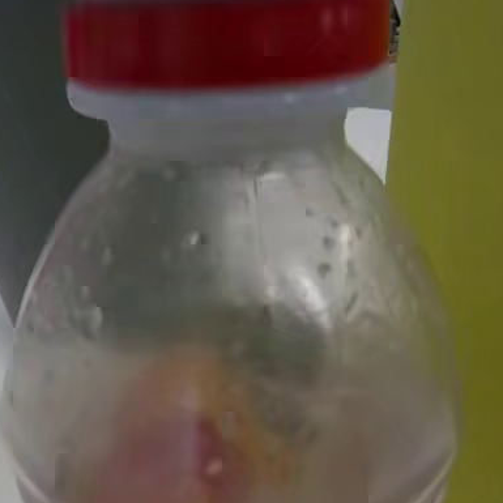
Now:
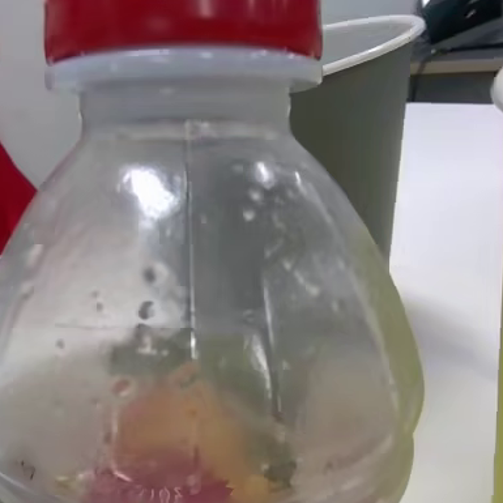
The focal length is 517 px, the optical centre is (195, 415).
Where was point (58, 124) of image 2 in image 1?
out of view
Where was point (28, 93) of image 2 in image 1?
out of view
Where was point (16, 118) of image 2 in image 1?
out of view
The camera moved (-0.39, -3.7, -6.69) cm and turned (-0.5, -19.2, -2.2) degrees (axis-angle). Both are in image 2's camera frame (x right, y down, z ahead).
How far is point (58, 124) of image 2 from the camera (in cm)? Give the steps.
In image 1: out of view, so can't triangulate
Estimated depth ≈ 134.0 cm
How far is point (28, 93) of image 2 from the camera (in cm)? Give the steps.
In image 1: out of view, so can't triangulate
Estimated depth ≈ 125.0 cm
